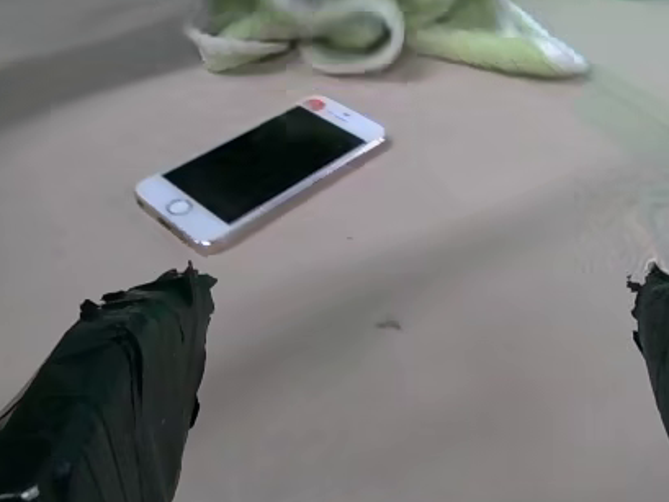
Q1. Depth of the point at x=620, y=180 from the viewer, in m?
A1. The camera is 0.292m from the point at x=620, y=180.

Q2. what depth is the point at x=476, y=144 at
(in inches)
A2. 12.4in.

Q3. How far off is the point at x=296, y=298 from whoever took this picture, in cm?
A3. The depth is 24.4cm.

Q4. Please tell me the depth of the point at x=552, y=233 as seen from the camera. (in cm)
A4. It's 26.7cm away.

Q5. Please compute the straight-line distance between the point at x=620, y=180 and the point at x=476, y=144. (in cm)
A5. Looks like 6.9cm.

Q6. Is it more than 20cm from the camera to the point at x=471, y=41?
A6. yes

